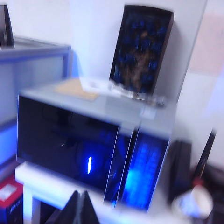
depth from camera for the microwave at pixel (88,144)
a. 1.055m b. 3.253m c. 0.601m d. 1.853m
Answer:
c.
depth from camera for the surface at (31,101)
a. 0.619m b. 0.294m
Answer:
a.
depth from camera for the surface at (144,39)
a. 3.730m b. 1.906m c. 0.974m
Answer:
c.
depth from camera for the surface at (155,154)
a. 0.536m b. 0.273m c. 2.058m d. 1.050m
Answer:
a.
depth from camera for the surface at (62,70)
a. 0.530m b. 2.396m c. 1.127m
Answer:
c.
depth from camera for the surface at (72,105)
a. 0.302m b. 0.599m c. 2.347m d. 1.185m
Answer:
b.
